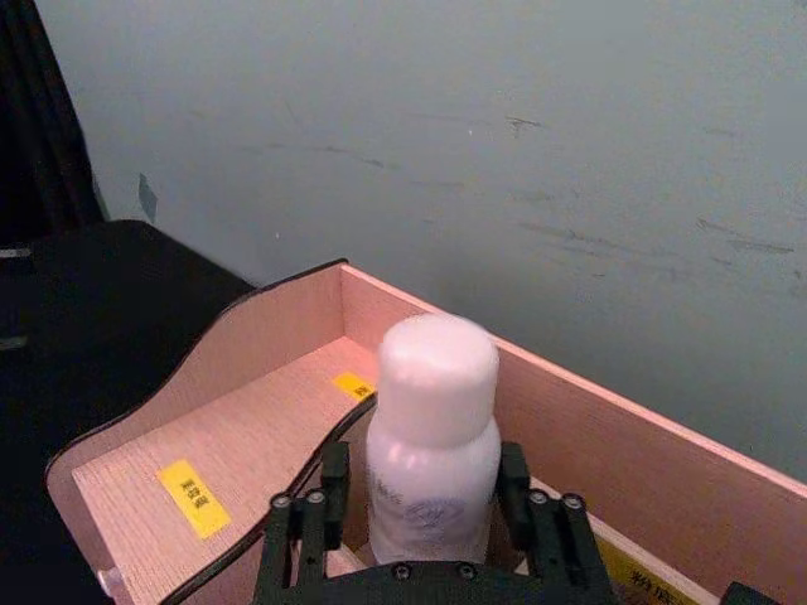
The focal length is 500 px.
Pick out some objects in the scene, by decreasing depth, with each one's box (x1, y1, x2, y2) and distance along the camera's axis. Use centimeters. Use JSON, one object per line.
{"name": "black curtain", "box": [0, 0, 103, 234], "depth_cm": 79.7}
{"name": "wooden shelf", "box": [73, 337, 374, 604], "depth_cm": 25.6}

